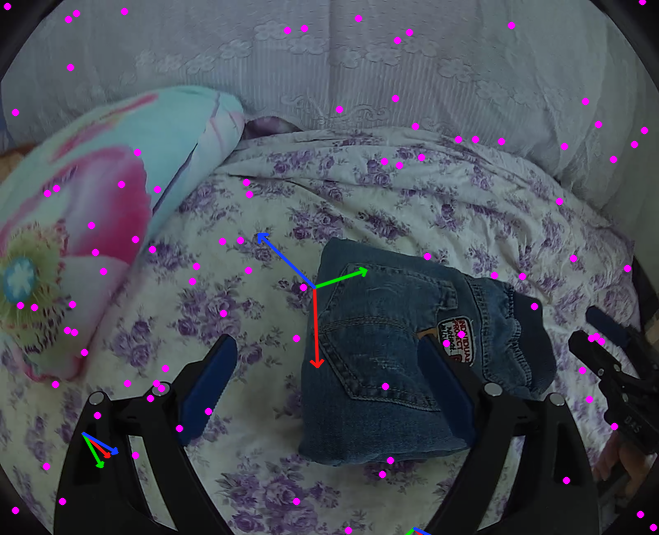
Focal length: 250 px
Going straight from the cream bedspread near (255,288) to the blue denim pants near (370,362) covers 131 mm.
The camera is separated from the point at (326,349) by 153 mm.
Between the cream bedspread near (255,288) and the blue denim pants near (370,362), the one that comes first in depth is the blue denim pants.
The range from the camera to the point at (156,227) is 219 mm.
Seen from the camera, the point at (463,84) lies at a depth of 248 mm.
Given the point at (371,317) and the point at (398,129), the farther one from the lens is the point at (398,129).
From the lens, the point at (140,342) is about 163 mm away.
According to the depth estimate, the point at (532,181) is 294 mm from the camera.
